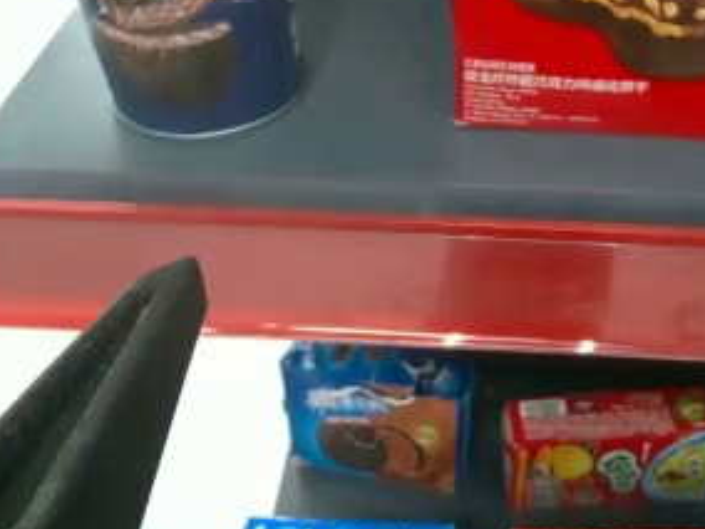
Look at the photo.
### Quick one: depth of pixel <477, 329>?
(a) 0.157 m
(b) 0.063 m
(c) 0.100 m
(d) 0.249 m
d

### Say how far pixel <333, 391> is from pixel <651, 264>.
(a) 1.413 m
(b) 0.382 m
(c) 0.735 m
b

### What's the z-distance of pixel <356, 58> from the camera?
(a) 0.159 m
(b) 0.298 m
b

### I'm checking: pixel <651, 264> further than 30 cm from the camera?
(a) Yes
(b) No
b

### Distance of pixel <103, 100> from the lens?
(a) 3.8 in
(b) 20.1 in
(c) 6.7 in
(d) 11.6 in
d

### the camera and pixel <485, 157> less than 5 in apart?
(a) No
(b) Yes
a

